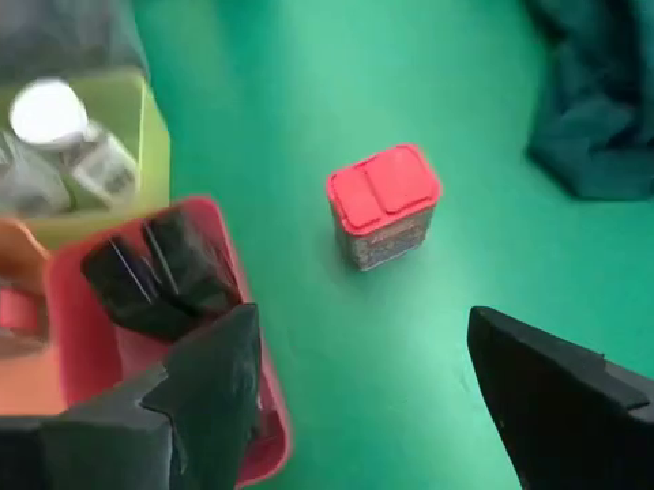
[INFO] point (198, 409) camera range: 3 inches
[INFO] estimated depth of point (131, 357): 13 inches
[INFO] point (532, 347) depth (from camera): 3 inches
